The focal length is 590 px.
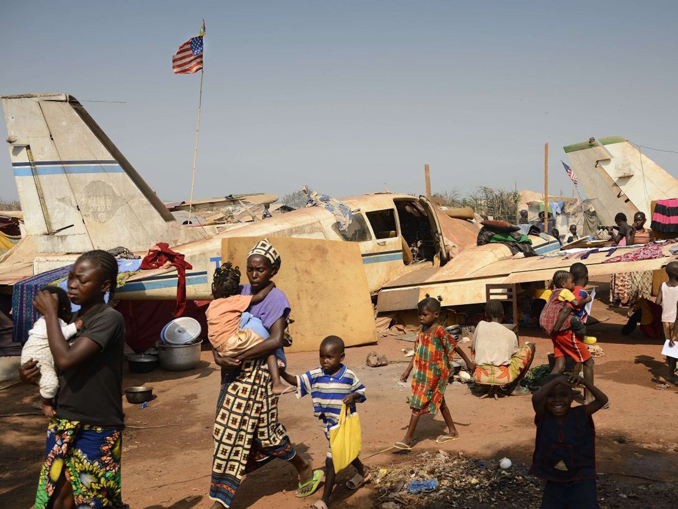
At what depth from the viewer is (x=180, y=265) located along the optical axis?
949cm

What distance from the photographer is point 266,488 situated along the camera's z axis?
4680mm

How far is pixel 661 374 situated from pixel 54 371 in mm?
7524

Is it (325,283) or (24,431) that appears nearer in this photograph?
(24,431)

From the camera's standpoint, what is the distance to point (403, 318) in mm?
11570

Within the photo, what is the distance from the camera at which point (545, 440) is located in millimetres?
3285

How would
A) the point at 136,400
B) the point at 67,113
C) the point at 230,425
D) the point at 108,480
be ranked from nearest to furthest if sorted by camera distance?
the point at 108,480 < the point at 230,425 < the point at 136,400 < the point at 67,113

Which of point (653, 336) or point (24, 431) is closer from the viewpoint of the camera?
point (24, 431)

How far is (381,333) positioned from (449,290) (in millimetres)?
1570

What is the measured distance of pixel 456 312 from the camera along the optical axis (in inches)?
446

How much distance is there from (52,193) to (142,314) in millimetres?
2504

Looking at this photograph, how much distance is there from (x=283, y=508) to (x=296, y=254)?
650cm

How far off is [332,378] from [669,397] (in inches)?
183

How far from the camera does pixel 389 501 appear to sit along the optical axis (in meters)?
4.22

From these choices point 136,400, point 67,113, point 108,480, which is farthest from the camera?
point 67,113

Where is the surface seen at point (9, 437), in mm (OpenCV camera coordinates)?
(-3470, 1928, 6215)

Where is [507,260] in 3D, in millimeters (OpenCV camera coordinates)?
(3249, 118, 11383)

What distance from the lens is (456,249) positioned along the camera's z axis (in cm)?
1290

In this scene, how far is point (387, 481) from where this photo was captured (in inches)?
178

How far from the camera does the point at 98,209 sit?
392 inches

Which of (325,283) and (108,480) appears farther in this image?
(325,283)

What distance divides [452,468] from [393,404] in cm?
248

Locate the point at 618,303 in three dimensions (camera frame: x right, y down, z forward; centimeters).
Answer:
(602, 105, 1271)
